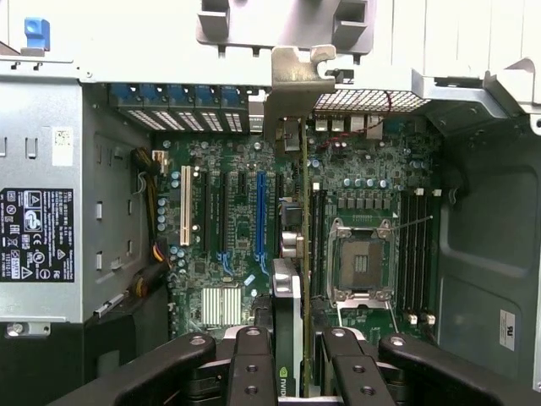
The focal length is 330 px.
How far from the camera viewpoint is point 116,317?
0.810ft

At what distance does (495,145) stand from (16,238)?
0.39 m

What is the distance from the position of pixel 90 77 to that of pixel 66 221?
9.7 cm

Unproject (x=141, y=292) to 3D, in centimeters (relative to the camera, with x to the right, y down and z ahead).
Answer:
(-11.7, 7.7, 30.2)

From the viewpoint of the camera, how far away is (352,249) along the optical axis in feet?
1.24

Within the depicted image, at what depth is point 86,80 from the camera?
217 mm

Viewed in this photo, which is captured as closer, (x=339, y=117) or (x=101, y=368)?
(x=101, y=368)

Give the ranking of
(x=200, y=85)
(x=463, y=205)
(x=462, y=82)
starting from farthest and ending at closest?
1. (x=463, y=205)
2. (x=462, y=82)
3. (x=200, y=85)

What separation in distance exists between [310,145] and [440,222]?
0.573 ft

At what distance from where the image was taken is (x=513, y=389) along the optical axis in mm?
78

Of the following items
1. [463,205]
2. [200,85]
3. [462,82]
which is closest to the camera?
[200,85]

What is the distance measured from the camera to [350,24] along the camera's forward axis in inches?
13.69

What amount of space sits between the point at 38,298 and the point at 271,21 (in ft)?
1.17

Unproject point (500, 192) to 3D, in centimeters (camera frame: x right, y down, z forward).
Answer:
(20.2, -1.3, 28.8)

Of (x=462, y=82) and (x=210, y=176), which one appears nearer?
(x=462, y=82)

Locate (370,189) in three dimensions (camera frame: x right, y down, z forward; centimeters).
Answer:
(11.4, -2.0, 37.6)

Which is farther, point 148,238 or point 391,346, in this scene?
point 148,238

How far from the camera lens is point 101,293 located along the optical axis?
254 millimetres

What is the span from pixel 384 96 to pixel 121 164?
0.24m

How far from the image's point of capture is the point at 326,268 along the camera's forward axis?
37.7 centimetres

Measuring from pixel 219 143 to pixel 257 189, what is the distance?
66 millimetres

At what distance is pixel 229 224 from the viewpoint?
1.220 ft

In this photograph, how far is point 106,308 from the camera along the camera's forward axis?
0.26 metres
